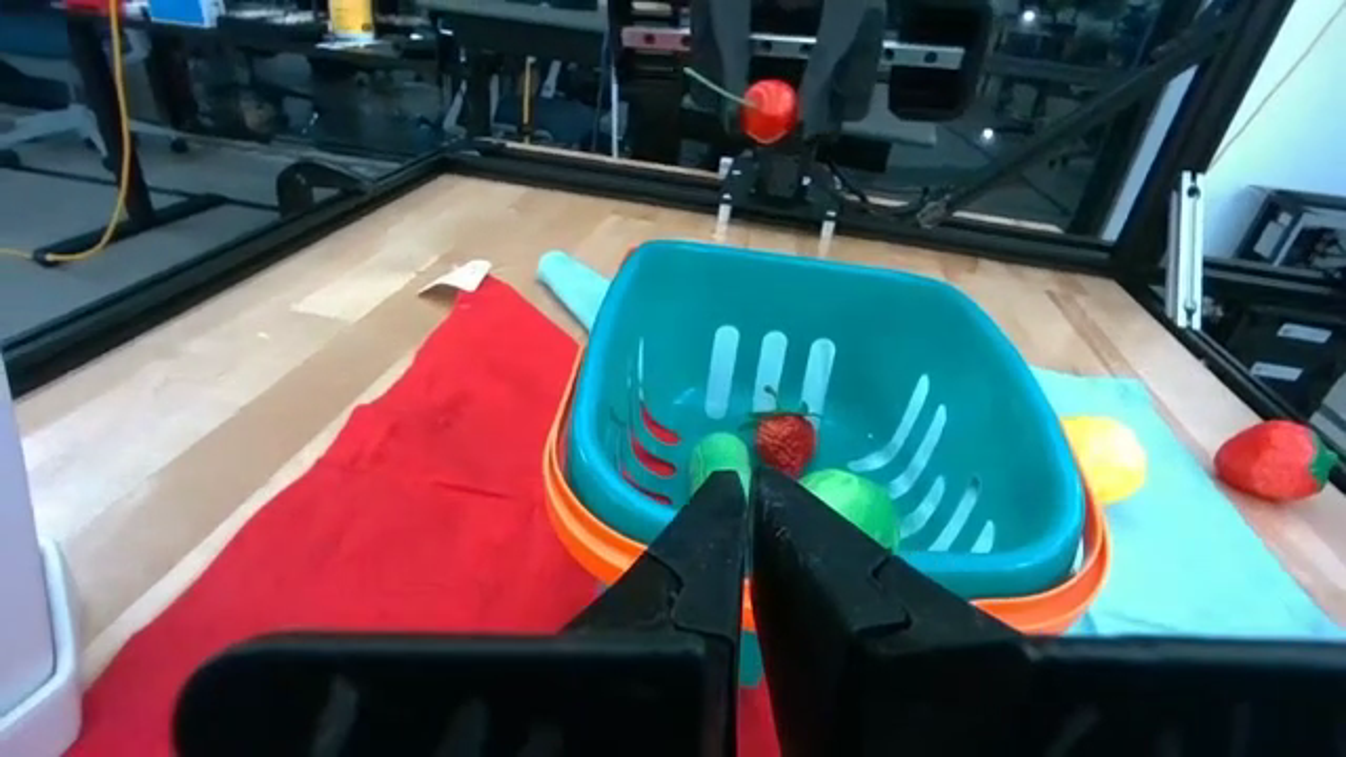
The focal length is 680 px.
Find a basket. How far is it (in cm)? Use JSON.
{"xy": [737, 329], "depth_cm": 37.2}
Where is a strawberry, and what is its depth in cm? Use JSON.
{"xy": [1273, 461], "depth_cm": 36.4}
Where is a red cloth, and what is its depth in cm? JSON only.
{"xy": [404, 543], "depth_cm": 27.1}
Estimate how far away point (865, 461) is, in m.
0.354
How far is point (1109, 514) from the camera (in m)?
0.344
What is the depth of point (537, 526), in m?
0.289
